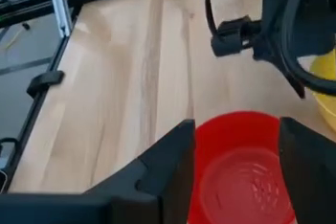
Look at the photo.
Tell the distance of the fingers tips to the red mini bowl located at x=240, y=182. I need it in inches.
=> The Euclidean distance from the gripper fingertips to the red mini bowl located at x=240, y=182 is 8.0 inches.
